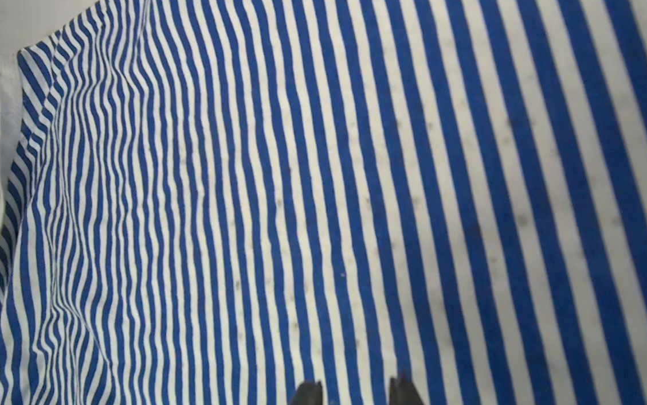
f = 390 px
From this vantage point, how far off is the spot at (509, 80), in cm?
10.3 cm

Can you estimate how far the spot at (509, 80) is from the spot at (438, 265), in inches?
2.1 in

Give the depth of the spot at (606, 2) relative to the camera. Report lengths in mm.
90 mm

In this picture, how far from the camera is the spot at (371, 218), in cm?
12.8 cm

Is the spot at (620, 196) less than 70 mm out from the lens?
No

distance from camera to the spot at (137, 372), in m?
0.206 m

